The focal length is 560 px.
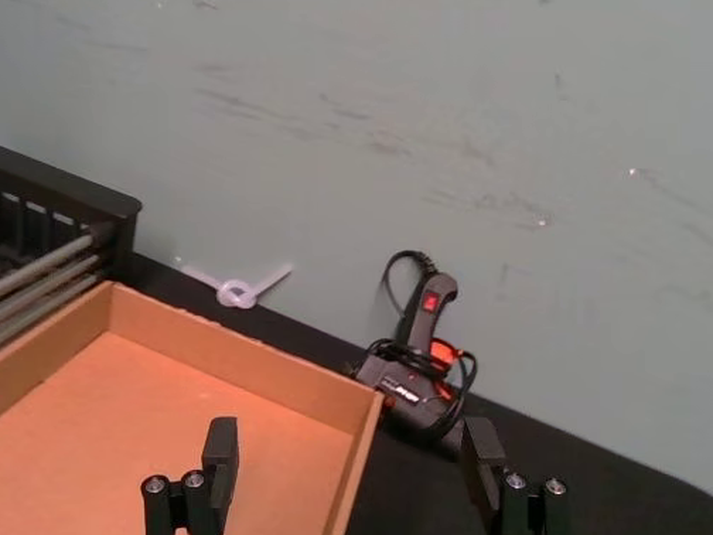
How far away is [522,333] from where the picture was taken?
1.377ft

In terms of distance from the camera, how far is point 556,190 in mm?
375

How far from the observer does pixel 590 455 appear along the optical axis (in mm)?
428

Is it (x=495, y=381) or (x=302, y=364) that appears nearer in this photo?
(x=302, y=364)

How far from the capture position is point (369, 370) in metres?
0.37

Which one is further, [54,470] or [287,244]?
[287,244]

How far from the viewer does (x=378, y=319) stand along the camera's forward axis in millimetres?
447

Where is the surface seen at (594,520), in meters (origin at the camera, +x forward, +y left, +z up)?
(0.370, -0.156, -0.166)

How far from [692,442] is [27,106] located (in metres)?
0.60

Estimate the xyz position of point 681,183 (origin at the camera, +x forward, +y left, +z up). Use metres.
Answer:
(0.354, -0.203, 0.053)

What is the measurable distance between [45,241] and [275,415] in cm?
20.6

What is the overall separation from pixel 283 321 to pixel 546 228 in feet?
0.71

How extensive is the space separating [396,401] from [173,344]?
15.6 centimetres

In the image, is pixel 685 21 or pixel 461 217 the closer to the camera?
pixel 685 21

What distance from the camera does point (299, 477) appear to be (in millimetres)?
326

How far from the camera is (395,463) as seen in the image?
359mm

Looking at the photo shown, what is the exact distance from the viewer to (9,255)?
39.9 cm

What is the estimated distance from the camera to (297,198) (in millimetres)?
427

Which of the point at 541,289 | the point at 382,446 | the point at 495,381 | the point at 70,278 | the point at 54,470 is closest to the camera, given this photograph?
the point at 54,470

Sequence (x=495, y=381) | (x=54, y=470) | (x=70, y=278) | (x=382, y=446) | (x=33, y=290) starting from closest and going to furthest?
(x=54, y=470) → (x=33, y=290) → (x=70, y=278) → (x=382, y=446) → (x=495, y=381)

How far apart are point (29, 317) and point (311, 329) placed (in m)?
0.22

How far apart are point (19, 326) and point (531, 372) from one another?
35.0cm

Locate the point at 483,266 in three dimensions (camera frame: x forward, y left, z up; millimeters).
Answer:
(407, -91, 0)
